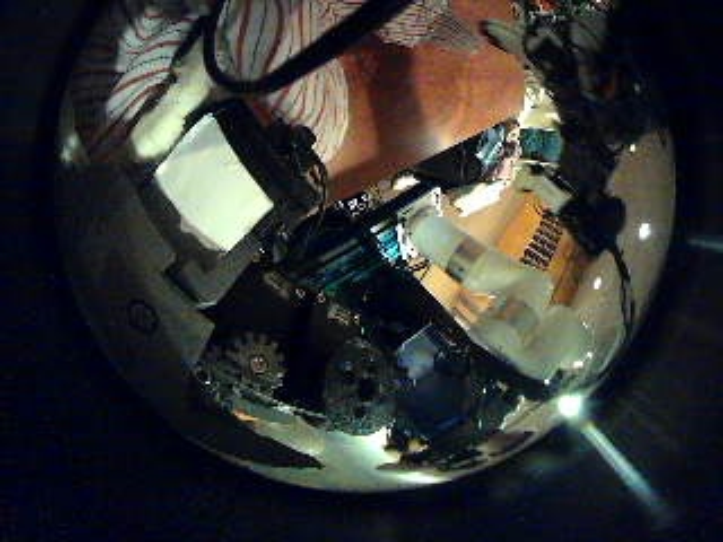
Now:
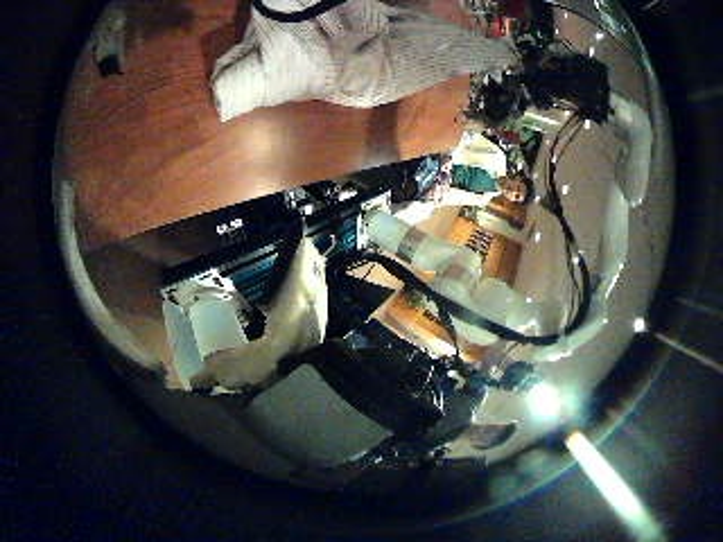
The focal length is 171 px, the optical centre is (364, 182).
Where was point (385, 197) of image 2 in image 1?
[433, 196]
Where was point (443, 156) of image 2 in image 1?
[509, 122]
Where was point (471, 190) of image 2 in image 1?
[545, 160]
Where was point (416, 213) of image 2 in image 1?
[482, 197]
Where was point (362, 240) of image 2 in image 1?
[407, 250]
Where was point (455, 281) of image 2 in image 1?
[509, 321]
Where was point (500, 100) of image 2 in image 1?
moved
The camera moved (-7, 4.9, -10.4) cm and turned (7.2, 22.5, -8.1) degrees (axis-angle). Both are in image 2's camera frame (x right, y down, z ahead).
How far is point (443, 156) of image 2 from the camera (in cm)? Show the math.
In image 1: (509, 122)
Lens distortion: too large to triangulate
Depth by eye ≈ 99.7 cm
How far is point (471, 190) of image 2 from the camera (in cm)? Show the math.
In image 1: (545, 160)
Lens distortion: too large to triangulate
Depth by eye ≈ 110.1 cm
